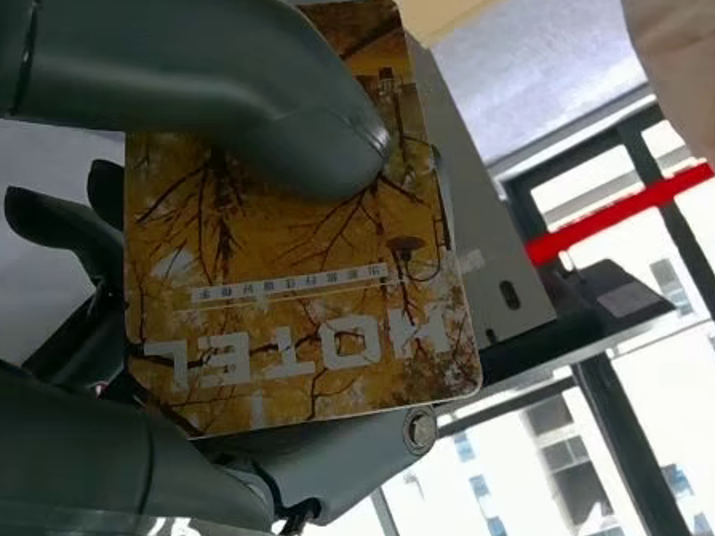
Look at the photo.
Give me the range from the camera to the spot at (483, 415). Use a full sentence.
The z-distance from the camera to the spot at (483, 415) is 3.595 m.

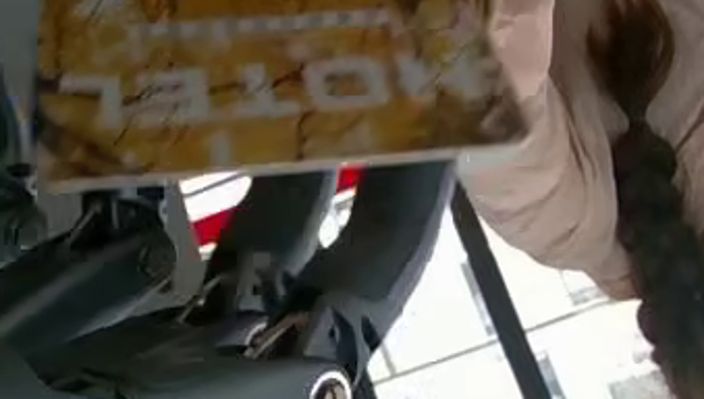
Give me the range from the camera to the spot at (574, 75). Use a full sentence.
The z-distance from the camera to the spot at (574, 75) is 0.692 m.

